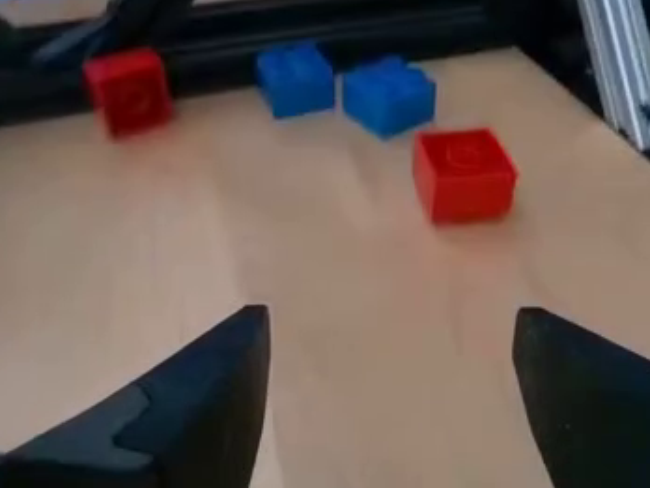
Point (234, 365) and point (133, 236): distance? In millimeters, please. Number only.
164
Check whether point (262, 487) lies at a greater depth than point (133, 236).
No
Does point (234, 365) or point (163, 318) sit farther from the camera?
point (163, 318)
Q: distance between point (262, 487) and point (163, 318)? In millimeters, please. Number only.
69
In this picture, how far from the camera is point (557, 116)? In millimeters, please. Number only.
288
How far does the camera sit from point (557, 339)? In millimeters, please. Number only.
89
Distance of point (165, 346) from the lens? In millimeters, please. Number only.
194
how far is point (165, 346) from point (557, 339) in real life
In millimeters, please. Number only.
136
